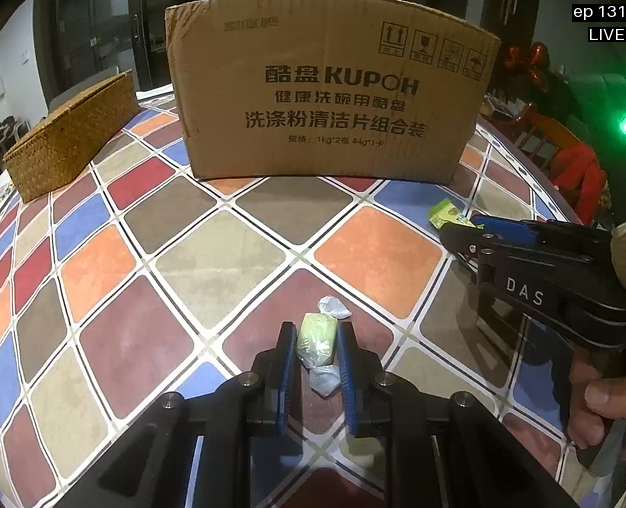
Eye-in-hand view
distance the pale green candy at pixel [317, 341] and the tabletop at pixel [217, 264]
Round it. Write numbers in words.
eight centimetres
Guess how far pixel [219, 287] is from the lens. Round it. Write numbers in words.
fourteen centimetres
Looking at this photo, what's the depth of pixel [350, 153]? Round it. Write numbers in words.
nineteen centimetres
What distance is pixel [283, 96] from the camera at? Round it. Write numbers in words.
fifteen centimetres
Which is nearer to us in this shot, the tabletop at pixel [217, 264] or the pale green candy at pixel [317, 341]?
the pale green candy
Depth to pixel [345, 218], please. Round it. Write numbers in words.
eighteen centimetres
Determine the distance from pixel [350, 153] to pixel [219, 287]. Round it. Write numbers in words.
fourteen centimetres
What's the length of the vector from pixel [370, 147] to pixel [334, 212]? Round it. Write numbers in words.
six centimetres
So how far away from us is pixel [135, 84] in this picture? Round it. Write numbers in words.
one hundred nine centimetres
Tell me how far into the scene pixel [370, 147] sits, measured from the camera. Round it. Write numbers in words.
nineteen centimetres
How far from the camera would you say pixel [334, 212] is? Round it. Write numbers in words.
nineteen centimetres
